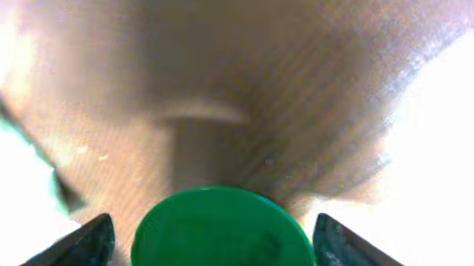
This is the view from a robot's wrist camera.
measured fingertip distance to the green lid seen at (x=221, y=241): 0.6 centimeters
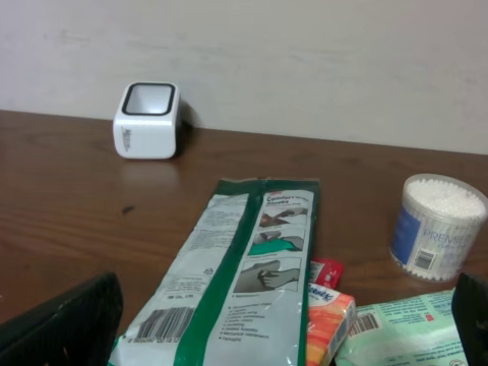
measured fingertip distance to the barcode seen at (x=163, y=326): 16.8 centimeters
